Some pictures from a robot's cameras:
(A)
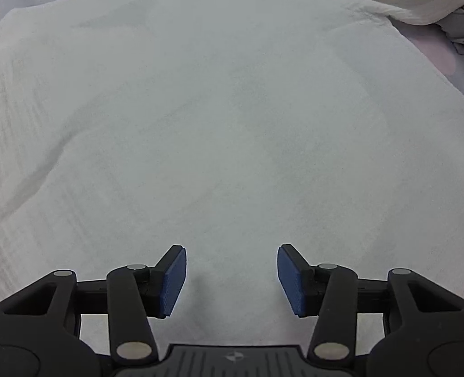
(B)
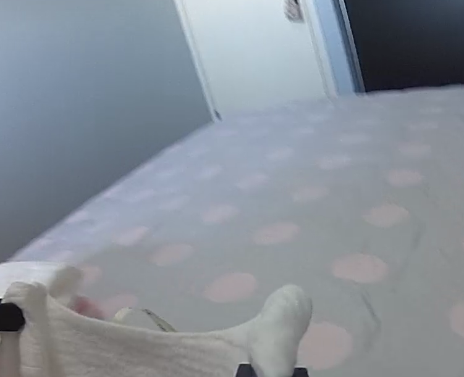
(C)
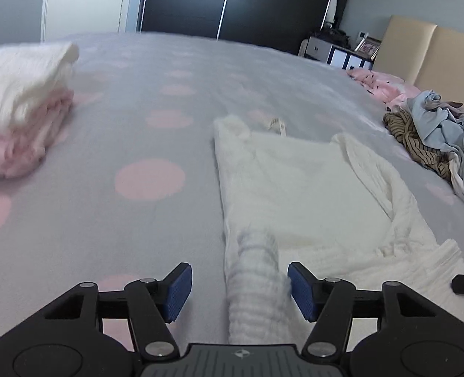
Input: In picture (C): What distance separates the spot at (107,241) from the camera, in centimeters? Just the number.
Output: 19.4
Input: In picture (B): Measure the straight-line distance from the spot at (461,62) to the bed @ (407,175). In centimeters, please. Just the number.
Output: 162.1
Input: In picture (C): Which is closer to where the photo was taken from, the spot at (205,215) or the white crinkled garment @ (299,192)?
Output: spot at (205,215)
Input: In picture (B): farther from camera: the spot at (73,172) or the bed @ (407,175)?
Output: spot at (73,172)
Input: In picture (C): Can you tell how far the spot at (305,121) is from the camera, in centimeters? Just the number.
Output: 50.9
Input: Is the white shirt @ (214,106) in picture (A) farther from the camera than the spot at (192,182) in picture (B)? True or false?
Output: false
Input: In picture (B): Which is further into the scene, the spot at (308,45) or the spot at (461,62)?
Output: spot at (308,45)
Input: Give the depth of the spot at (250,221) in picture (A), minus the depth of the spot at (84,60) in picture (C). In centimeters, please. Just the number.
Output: -41.5
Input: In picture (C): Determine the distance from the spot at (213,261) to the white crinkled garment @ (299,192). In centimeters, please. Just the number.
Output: 12.6
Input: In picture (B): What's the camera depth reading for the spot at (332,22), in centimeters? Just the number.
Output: 231.2
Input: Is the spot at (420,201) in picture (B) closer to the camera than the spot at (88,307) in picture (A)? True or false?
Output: false
